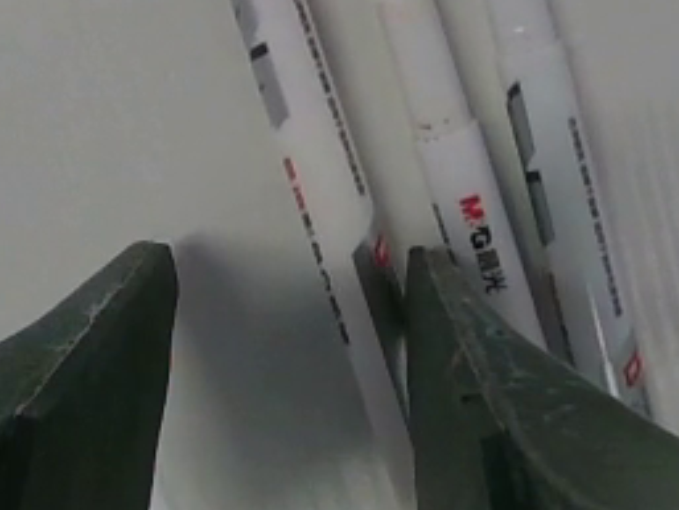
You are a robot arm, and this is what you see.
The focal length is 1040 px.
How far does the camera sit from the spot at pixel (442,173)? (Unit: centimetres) About 14.9 cm from the camera.
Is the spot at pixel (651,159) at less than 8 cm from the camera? no
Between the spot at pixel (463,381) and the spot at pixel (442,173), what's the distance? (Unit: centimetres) It comes to 5.4 cm.
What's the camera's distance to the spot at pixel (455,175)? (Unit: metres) It's roughly 0.149 m from the lens.
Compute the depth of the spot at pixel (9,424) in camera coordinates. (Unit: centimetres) It's roughly 8.3 cm from the lens.
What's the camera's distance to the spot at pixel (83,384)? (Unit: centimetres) Looks like 9.8 cm.
